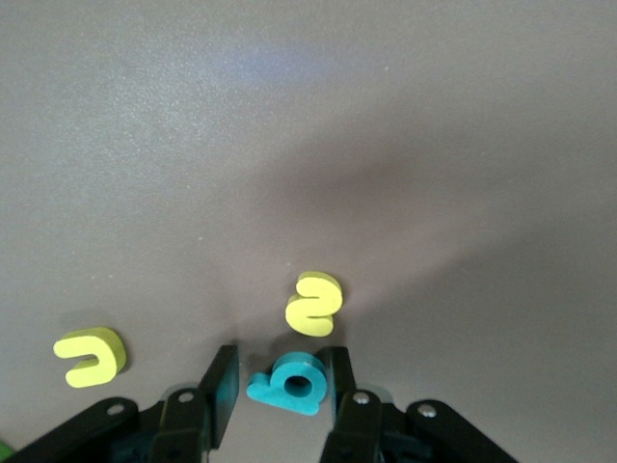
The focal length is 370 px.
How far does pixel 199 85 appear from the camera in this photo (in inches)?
5.29

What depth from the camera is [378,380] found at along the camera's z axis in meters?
0.162

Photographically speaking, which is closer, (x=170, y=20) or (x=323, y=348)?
(x=170, y=20)

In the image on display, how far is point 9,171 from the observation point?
0.144 m

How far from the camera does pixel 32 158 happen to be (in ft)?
0.467

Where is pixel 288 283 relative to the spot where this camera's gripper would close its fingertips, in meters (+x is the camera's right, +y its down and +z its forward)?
(0.002, -0.039, -0.012)

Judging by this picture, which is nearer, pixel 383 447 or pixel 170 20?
pixel 383 447

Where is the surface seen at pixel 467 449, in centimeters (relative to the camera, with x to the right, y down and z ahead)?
(3.9, 5.4, 9.3)

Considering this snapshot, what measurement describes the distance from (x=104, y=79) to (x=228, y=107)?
0.046 metres

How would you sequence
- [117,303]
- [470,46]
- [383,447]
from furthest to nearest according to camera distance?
[117,303] > [470,46] > [383,447]

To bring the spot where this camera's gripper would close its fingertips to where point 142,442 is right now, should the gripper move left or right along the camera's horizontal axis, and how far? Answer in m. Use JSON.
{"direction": "left", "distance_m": 0.037}

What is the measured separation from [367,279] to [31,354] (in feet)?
0.496

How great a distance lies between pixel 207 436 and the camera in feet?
0.387

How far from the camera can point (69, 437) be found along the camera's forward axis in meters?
0.097

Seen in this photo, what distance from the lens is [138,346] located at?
0.161 meters

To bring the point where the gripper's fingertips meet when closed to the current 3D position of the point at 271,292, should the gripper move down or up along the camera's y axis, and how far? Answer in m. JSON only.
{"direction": "up", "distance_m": 0.035}

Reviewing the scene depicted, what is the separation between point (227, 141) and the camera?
139 millimetres

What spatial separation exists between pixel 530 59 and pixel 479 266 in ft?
0.252

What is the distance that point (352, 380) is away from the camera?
0.130m

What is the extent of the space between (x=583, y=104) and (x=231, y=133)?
12.7cm

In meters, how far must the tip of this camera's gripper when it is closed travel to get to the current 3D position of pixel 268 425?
0.030

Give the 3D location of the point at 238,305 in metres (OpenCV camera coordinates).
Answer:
(-0.030, 0.030, 0.155)

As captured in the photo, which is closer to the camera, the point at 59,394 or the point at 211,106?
the point at 211,106

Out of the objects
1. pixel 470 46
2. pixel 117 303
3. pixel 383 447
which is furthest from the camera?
pixel 117 303

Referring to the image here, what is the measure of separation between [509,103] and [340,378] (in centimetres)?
11.5

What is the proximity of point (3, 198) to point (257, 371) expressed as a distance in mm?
125

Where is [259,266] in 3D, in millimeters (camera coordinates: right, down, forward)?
(-21, 14, 150)
